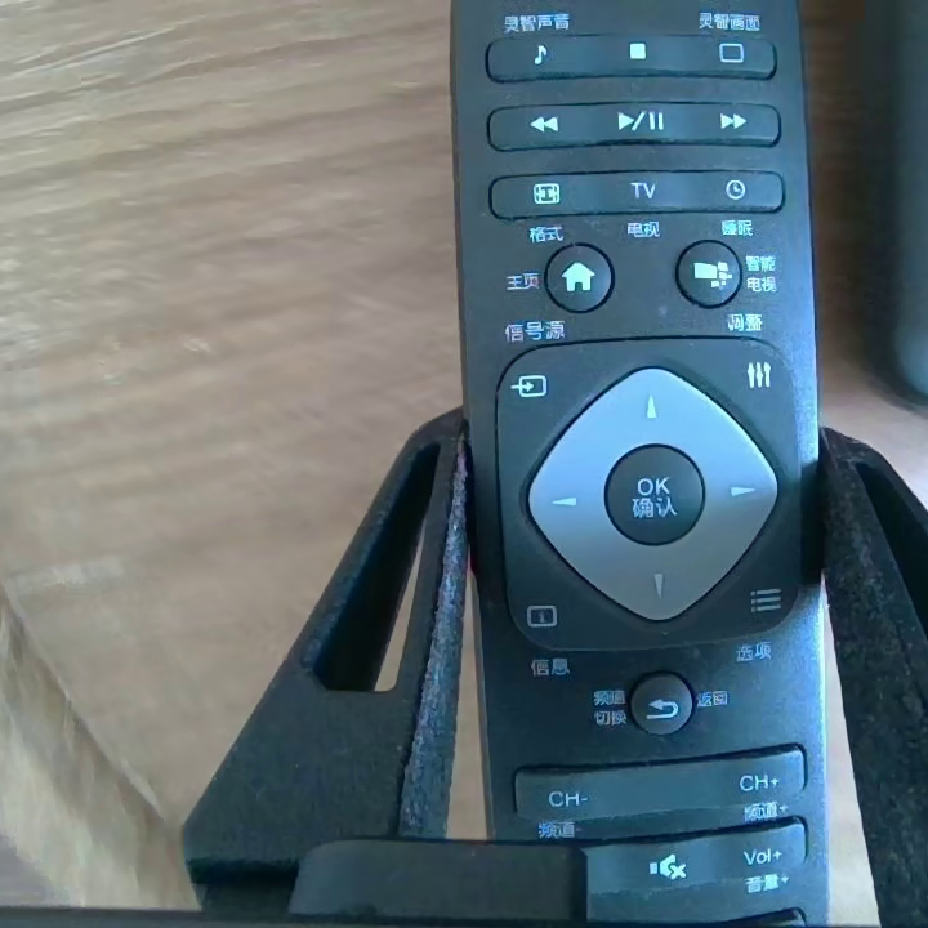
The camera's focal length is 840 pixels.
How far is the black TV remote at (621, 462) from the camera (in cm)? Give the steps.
True size: about 4.7 cm
Opposite edges: (473, 468), (817, 455)
Size in the image = sqrt((817 - 473)^2 + (468 - 455)^2) = 344 px
Distance from the camera = focal length * true size / size in the image = 840 * 4.7 / 344 = 11.5 cm
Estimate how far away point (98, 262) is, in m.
0.166
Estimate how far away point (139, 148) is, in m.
0.167
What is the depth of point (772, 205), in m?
0.115
